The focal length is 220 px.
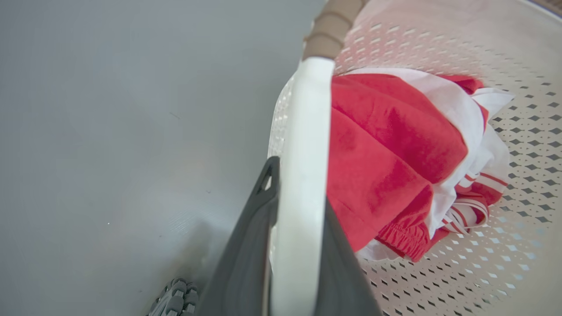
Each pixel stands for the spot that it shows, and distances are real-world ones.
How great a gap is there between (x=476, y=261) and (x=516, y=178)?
9.5 centimetres

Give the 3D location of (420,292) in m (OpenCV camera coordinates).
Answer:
(0.123, 0.124, 0.181)

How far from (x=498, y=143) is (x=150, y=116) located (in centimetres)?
36.3

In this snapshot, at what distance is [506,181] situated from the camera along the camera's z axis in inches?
8.30

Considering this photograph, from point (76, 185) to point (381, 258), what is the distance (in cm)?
32.7

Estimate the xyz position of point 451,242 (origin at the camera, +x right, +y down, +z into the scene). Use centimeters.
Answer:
(17.9, 9.6, 21.7)

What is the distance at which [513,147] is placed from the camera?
0.203m

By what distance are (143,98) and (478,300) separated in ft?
1.228

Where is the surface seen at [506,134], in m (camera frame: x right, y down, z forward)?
(0.226, -0.017, 0.204)

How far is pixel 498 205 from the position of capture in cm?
21.5

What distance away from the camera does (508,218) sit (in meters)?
0.205

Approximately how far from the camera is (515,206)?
20.4cm

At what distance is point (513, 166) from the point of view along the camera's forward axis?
20.7 cm

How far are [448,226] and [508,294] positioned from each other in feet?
0.222

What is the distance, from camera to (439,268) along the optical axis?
0.653ft

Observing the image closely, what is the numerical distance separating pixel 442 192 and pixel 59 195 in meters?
0.380

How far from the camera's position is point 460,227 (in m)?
0.210

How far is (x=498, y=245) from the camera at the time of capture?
0.651ft
